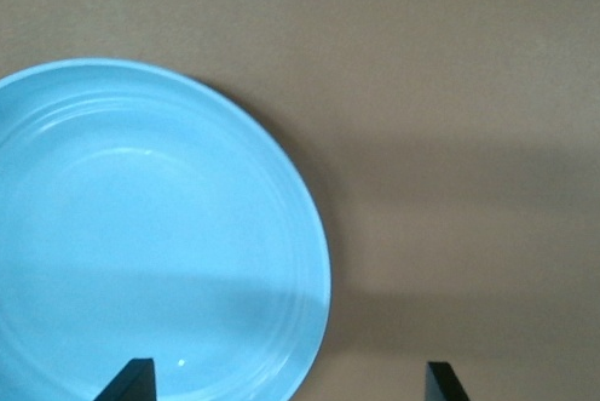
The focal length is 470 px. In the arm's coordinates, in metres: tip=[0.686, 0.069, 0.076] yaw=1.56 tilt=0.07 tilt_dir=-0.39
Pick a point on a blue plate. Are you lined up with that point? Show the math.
Blue plate: pixel (117, 262)
Where the gripper would land: (305, 303)
Gap right in the picture ≈ -0.093 m
Gap up in the picture ≈ 0.020 m
Picture right, in the arm's axes = (cos(yaw), sin(yaw)) = (cos(1.56), sin(1.56)) = (0.011, 1.000)
Picture up, in the arm's axes = (-sin(yaw), cos(yaw)) = (-1.000, 0.011)
Move = gap right × picture right + gap up × picture up = -0.093 × (0.011, 1.000) + 0.020 × (-1.000, 0.011) = (-0.021, -0.093) m
New position = tip + move = (0.686, 0.069) + (-0.021, -0.093) = (0.665, -0.024) m
Distance to move = √((-0.021)² + (-0.093)²) = 0.095 m
Lined up (within 0.02 m)? 0.095 ≥ 0.02, so no
